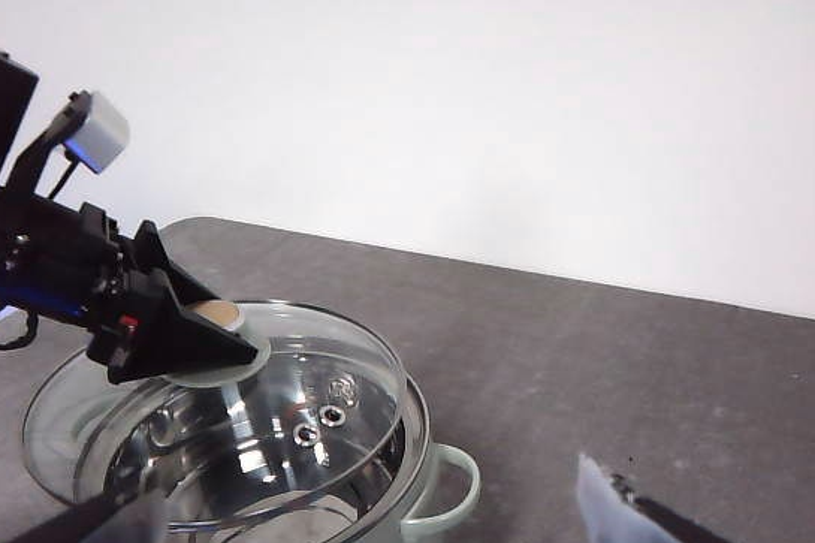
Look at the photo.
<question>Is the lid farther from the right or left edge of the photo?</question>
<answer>Right.</answer>
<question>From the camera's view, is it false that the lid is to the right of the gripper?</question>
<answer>Yes.</answer>
